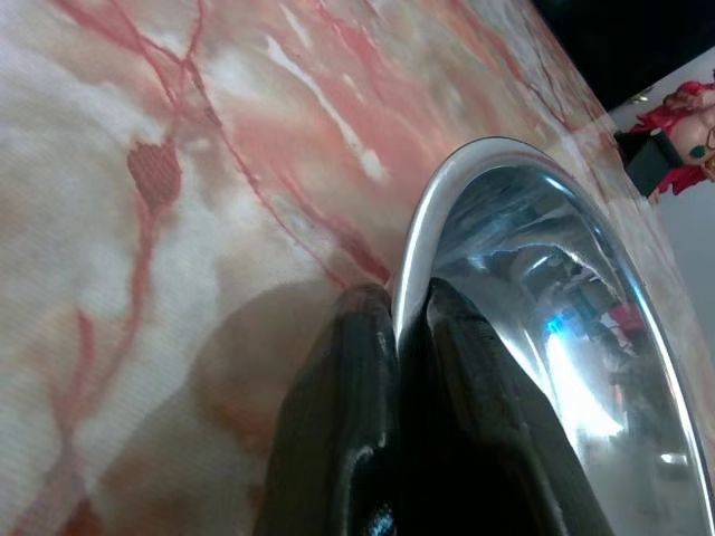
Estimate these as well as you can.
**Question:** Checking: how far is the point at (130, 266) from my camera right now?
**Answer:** 10.9 cm

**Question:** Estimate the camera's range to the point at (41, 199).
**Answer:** 10.2 cm

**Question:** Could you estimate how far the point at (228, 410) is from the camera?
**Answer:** 10.9 cm

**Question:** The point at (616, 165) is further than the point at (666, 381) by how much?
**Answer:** 43.0 cm

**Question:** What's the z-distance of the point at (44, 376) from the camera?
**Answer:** 8.8 cm

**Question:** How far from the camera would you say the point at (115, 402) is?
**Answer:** 9.4 cm

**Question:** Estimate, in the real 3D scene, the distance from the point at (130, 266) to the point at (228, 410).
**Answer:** 4.2 cm

